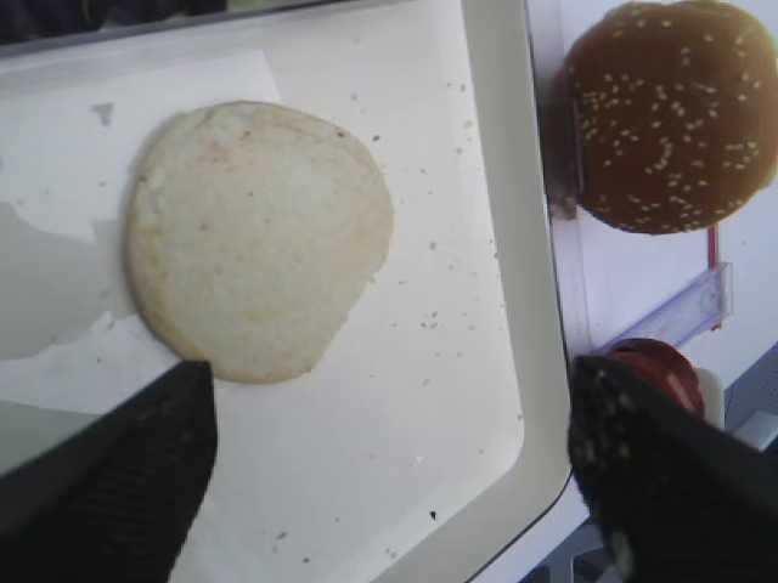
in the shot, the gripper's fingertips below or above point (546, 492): above
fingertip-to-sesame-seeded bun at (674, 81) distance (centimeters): 16.0
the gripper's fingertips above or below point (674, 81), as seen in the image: below
